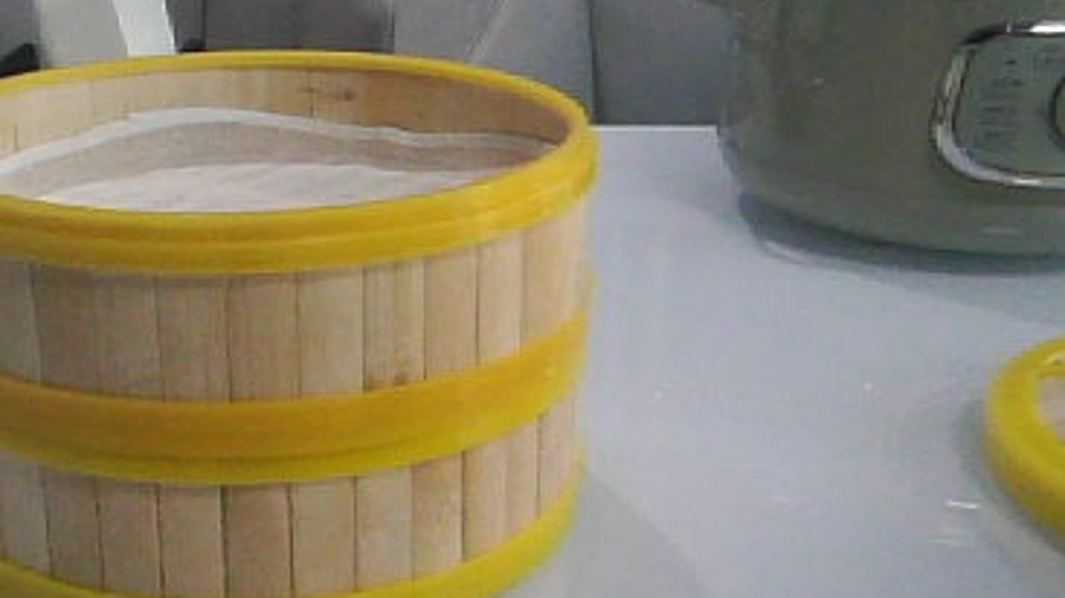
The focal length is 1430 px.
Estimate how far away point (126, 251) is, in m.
0.359
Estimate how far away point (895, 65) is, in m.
0.657
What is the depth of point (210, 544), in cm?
38.9
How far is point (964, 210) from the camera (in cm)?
65.9
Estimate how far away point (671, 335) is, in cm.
62.5
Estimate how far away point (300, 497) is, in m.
0.385
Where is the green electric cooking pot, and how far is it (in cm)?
(953, 111), 64.2 cm
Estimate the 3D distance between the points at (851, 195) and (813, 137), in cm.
3.4
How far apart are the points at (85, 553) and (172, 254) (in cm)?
9.3
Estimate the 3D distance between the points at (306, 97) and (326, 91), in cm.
0.8
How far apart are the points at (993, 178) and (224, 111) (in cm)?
35.2
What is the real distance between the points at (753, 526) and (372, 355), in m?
0.169
